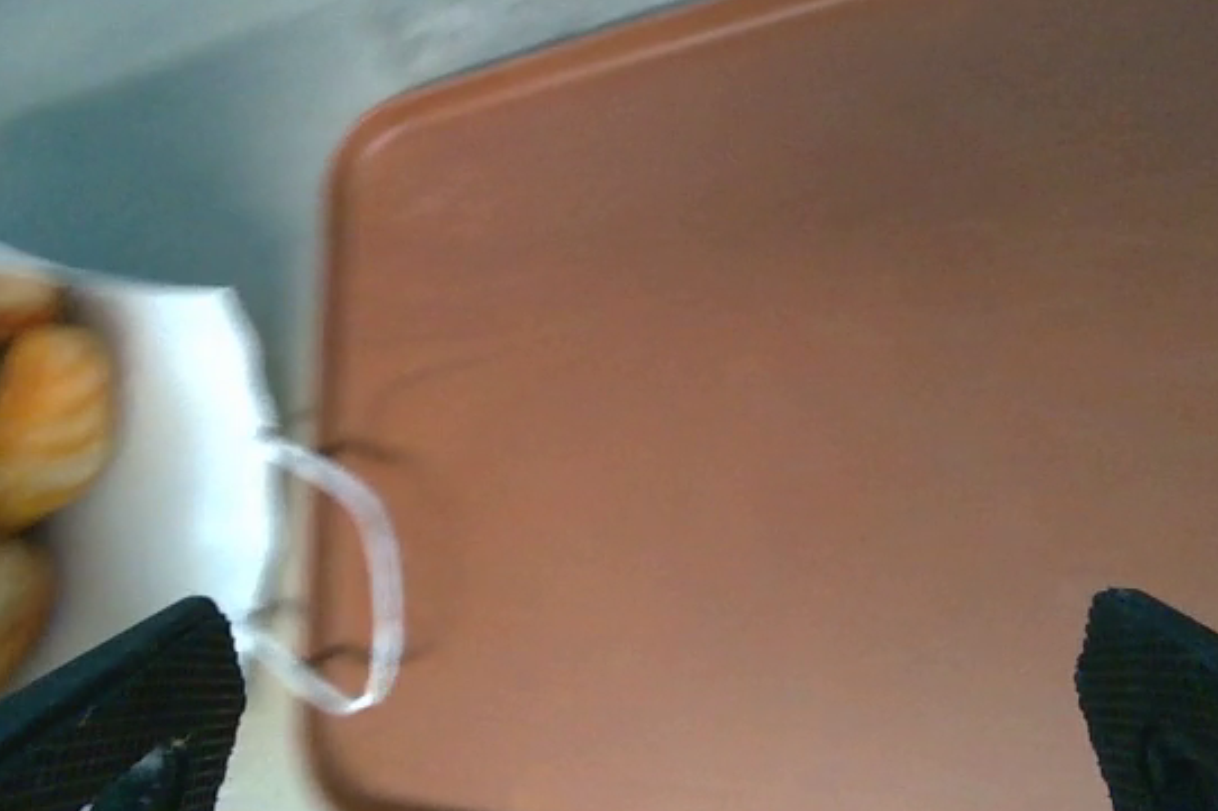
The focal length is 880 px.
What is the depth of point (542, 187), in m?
0.319
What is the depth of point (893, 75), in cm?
26.5
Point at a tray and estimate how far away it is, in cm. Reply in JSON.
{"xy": [850, 313], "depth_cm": 25.8}
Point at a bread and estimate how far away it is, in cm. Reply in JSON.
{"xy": [41, 445], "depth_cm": 36.1}
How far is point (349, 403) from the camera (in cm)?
34.6
